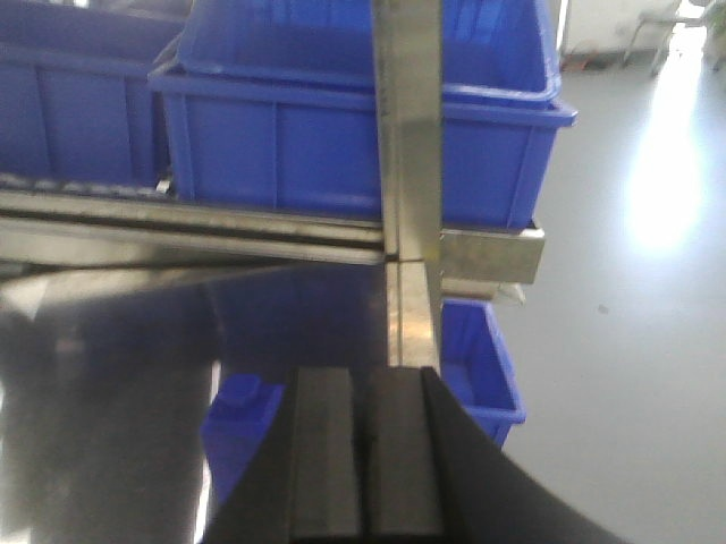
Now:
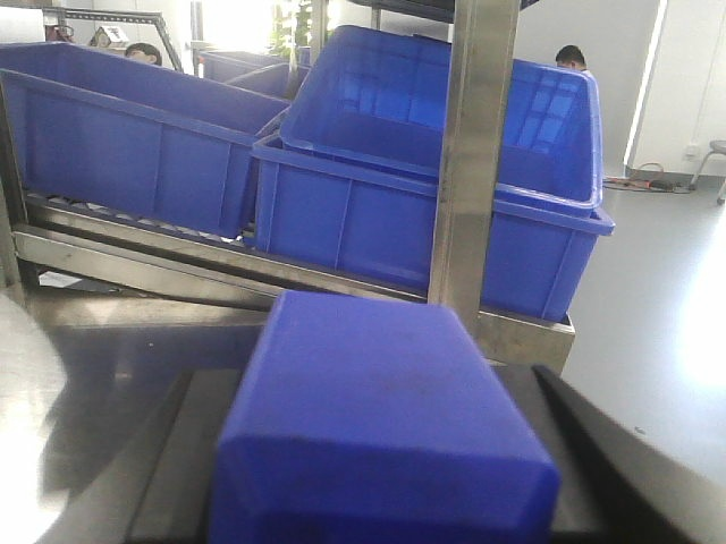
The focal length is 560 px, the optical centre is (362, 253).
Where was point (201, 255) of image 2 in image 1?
[115, 215]
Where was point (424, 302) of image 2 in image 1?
[380, 229]
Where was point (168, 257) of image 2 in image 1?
[78, 222]
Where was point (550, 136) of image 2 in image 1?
[490, 23]
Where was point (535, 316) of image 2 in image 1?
[501, 225]
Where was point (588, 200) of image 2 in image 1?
[543, 90]
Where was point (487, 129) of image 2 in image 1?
[424, 19]
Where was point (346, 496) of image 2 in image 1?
out of view
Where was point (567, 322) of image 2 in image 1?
[534, 225]
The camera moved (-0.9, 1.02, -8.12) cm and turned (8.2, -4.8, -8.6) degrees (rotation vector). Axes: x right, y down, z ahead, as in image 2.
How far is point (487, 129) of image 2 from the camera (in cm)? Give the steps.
In image 1: (424, 19)
Lens distortion: small
Corrected for the turn = (424, 19) rotated by (-8.2, 4.8, 8.6) degrees = (495, 120)
Shift in y = 120 − 129 = -9 px, too small to triangulate
Depth by eye ≈ 60.5 cm
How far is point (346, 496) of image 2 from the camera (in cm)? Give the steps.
In image 1: out of view, so can't triangulate
Depth by eye ≈ 6.9 cm
